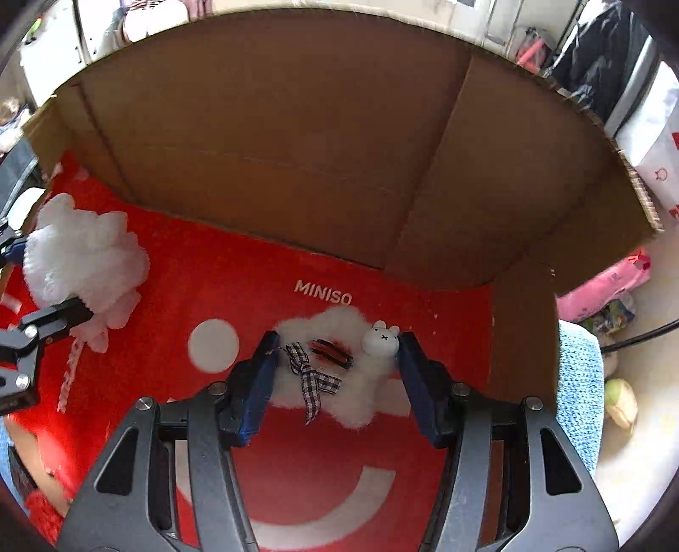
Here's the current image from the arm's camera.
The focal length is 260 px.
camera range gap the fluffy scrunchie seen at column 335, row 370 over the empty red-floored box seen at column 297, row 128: 20 millimetres
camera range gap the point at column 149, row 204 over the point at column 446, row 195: 74 millimetres
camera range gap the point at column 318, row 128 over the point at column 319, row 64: 23 millimetres
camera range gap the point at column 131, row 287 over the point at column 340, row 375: 21 millimetres
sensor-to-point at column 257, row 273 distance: 161 millimetres
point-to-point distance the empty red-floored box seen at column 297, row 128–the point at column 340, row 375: 102 millimetres
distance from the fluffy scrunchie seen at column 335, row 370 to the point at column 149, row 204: 192 millimetres
